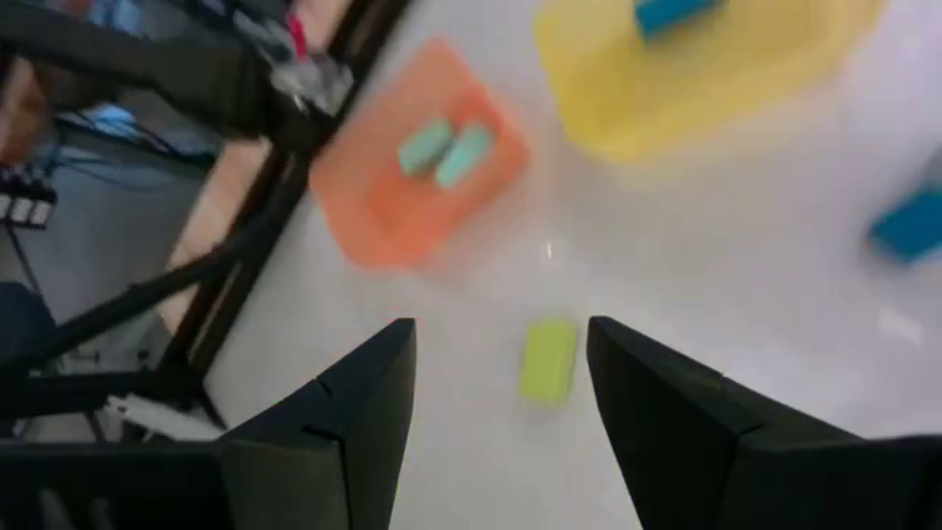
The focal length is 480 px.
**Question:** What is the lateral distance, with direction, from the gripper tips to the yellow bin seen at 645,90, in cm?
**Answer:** Right by 12.8 cm

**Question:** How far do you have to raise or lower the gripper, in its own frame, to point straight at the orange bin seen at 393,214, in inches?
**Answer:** Down by 2.8 in

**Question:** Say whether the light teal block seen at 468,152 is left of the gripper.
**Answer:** Yes

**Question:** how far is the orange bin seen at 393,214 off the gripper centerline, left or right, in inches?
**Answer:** Left by 3.5 in

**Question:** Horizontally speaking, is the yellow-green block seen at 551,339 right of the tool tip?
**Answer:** Yes

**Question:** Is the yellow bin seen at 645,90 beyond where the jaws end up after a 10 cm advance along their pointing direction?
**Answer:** Yes

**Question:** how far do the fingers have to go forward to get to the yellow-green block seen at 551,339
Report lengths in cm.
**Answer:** 22.4 cm

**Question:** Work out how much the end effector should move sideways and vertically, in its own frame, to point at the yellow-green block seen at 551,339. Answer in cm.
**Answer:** Right by 5.2 cm, then down by 12.6 cm

